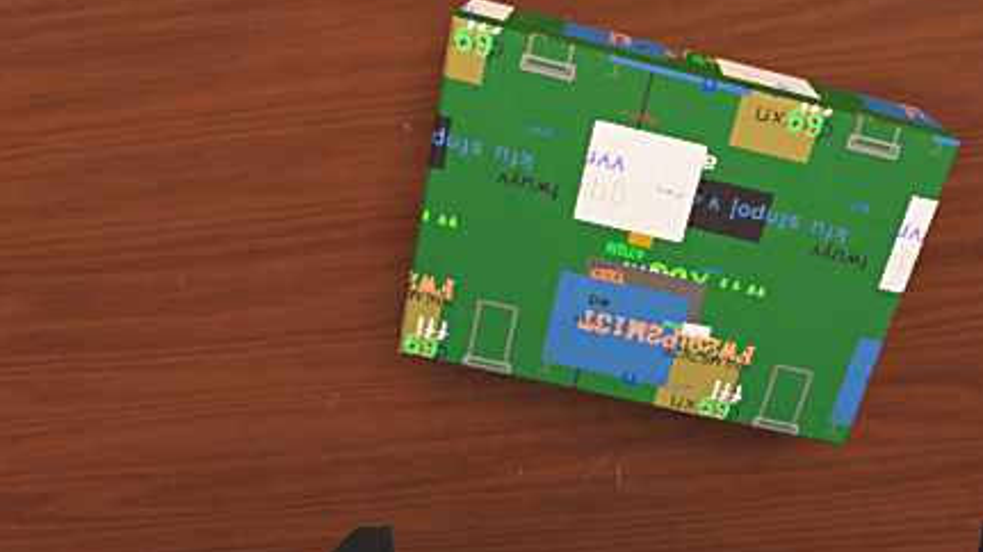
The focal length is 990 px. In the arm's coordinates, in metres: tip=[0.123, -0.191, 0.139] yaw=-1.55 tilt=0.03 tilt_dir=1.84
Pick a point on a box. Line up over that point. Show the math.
Box: pixel (664, 224)
Going straight down, the gripper lands at: (661, 247)
Gap right in the picture ≈ 0.001 m
Gap up in the picture ≈ 0.004 m
Picture right, in the arm's axes = (cos(yaw), sin(yaw)) = (cos(-1.55), sin(-1.55)) = (0.021, -1.000)
Picture up, in the arm's axes = (-sin(yaw), cos(yaw)) = (1.000, 0.021)
Move = gap right × picture right + gap up × picture up = 0.001 × (0.021, -1.000) + 0.004 × (1.000, 0.021) = (0.004, -0.001) m
Goal = tip + move = (0.123, -0.191) + (0.004, -0.001) = (0.127, -0.192) m
Length of the move = √(0.004² + (-0.001)²) = 0.004 m
Lined up before moving (within 0.02 m)? 0.004 < 0.02, so yes
